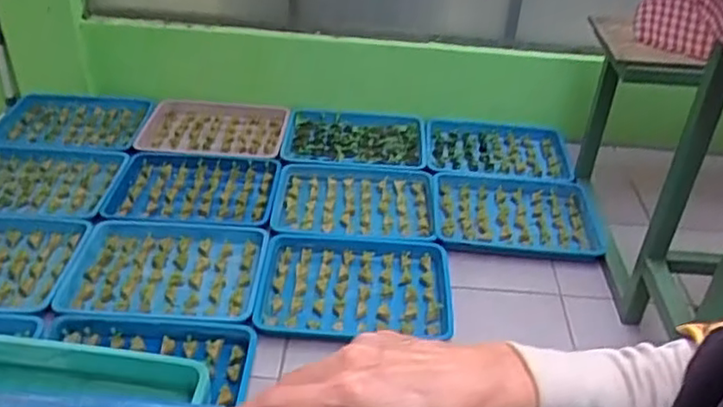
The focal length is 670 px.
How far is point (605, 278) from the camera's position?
59.58 inches

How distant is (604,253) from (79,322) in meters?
1.16

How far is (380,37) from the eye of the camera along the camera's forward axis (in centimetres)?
194.6

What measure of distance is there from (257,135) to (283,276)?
630mm

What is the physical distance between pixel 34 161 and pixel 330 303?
0.96m

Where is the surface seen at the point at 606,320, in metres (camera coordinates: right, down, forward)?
(0.525, 0.250, 1.433)

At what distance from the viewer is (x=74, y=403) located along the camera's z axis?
380 mm

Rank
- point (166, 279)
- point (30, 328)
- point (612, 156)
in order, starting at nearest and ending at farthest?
point (30, 328) → point (166, 279) → point (612, 156)

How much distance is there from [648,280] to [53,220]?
4.397 feet

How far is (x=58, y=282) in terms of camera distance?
1379 mm

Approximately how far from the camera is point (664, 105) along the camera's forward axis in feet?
5.41

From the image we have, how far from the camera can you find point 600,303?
1.46m

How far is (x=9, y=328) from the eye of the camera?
1322 millimetres

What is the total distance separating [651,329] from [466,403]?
4.166ft

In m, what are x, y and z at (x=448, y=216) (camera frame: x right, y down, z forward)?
(0.215, 0.031, 1.659)

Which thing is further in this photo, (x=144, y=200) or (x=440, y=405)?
(x=144, y=200)

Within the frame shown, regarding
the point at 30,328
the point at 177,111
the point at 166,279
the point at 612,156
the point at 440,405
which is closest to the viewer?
the point at 440,405

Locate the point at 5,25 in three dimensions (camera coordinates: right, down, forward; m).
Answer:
(-1.155, -0.578, 2.175)

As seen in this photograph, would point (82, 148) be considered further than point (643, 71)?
Yes

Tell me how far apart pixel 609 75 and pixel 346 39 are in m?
0.75

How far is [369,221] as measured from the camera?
5.416 ft

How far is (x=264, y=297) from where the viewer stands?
141.1 cm

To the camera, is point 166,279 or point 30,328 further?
point 166,279
